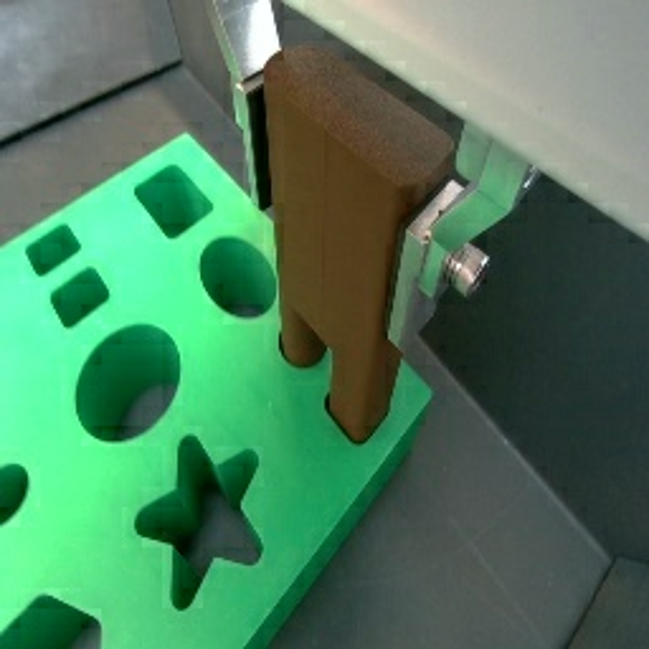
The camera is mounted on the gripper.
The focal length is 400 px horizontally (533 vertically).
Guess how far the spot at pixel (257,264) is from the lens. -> approx. 0.254 metres
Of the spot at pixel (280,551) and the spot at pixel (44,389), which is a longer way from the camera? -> the spot at pixel (44,389)
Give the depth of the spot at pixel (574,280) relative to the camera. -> approx. 0.197 metres
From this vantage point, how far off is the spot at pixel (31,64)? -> approx. 0.368 metres
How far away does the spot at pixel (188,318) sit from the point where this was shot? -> approx. 0.222 metres
